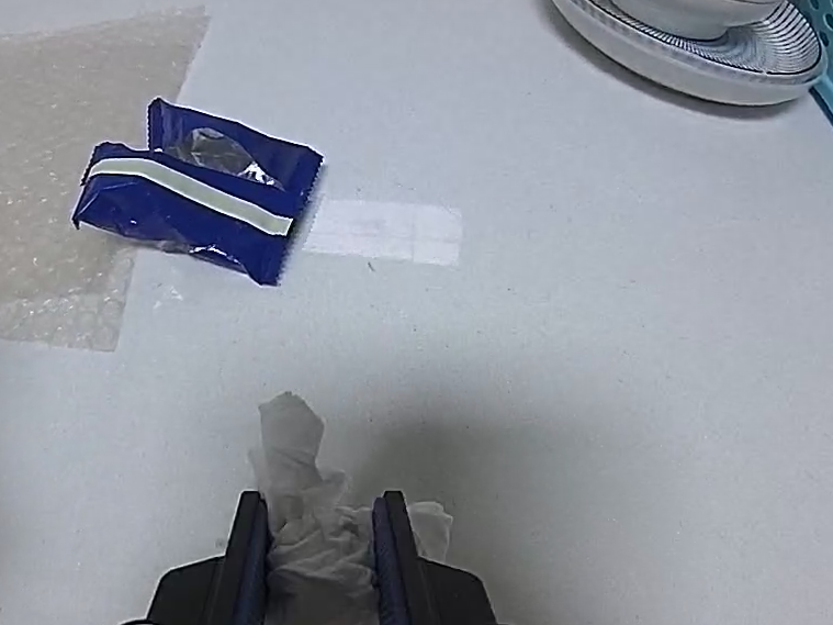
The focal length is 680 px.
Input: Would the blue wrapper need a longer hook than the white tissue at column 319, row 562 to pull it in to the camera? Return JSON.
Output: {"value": "yes"}
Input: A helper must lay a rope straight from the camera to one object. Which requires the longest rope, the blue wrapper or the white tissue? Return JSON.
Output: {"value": "the blue wrapper"}
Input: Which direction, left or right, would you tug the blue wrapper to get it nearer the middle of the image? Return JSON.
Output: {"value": "right"}
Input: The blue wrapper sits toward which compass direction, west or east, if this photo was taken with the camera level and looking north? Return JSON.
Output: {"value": "west"}
